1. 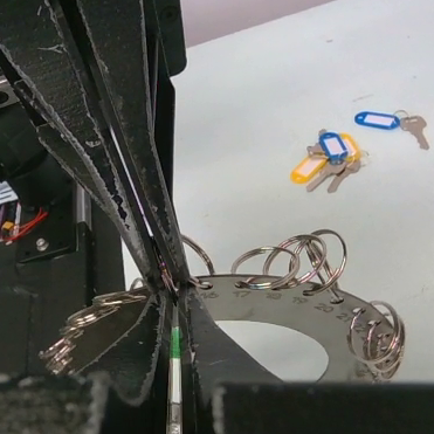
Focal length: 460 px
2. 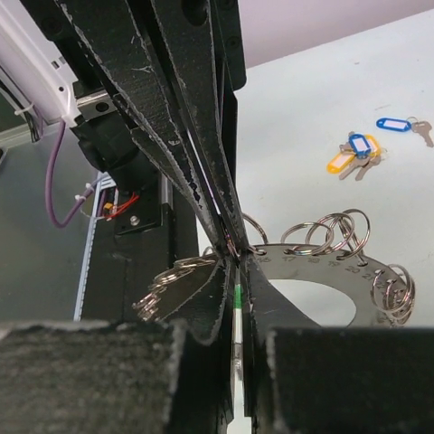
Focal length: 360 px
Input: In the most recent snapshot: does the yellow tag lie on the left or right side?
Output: right
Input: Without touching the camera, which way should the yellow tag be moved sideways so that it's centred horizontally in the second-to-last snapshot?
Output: left
